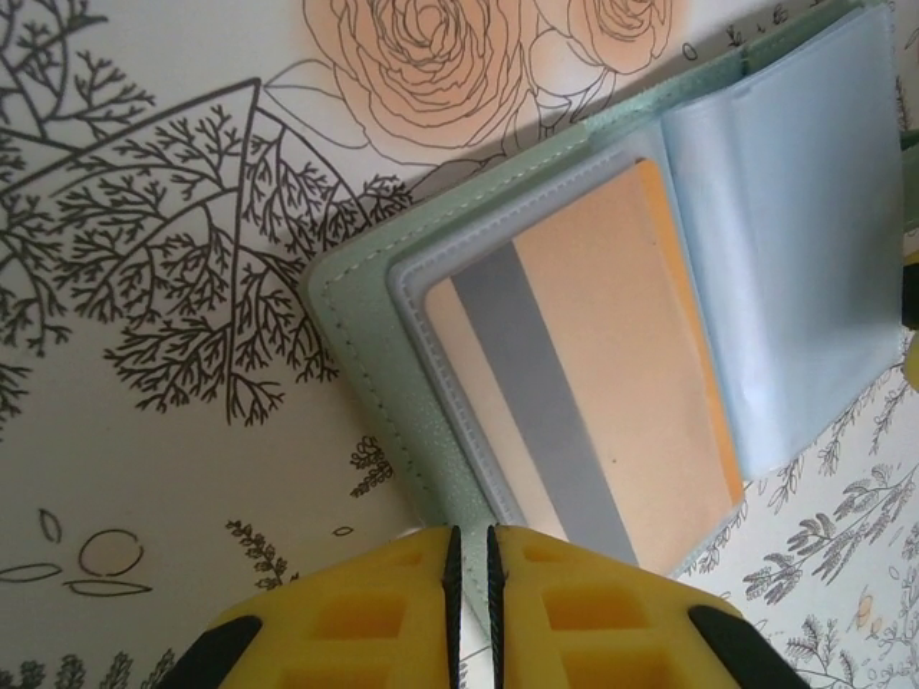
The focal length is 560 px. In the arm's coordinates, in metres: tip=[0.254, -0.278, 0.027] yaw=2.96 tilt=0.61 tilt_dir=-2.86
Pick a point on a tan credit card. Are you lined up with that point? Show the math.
Tan credit card: at (603, 373)
Where the gripper would land if lowered vertically: (455, 533)
Offset right in the picture ≈ 0.032 m
Offset up in the picture ≈ 0.025 m
Picture right, in the arm's axes = (cos(yaw), sin(yaw)) = (cos(2.96), sin(2.96)) = (-0.984, 0.181)
Picture up, in the arm's axes = (-sin(yaw), cos(yaw)) = (-0.181, -0.984)
Move = offset right · picture right + offset up · picture up = 0.032 · (-0.984, 0.181) + 0.025 · (-0.181, -0.984) = (-0.036, -0.019) m
Target = tip + move = (0.254, -0.278) + (-0.036, -0.019) = (0.218, -0.297) m
Distance to move = √((-0.036)² + (-0.019)²) = 0.041 m
Lined up (within 0.02 m)? 0.041 ≥ 0.02, so no
